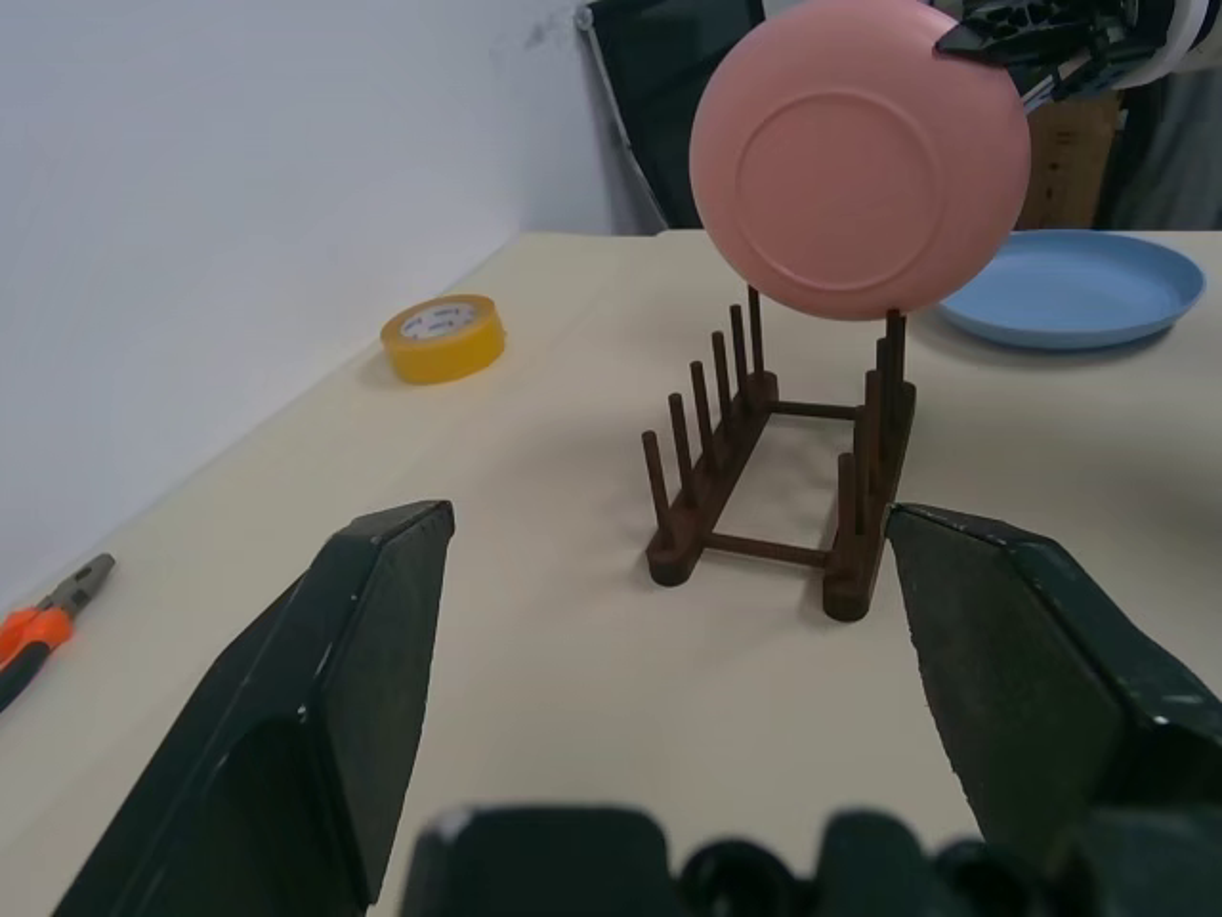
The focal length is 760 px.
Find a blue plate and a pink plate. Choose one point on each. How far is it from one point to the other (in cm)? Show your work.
Blue plate: pixel (1117, 304), depth ≈ 54.5 cm
Pink plate: pixel (863, 161), depth ≈ 34.1 cm
Difference across the image ≈ 25.5 cm
Depth difference = 54.5 - 34.1 = 20.4 cm
Straight-line distance = √(difference across the image² + depth difference²) = √(25.5² + 20.4²) = 32.7 cm
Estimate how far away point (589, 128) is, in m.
0.973
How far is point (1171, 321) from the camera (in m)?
0.499
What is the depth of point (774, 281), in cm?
40.2
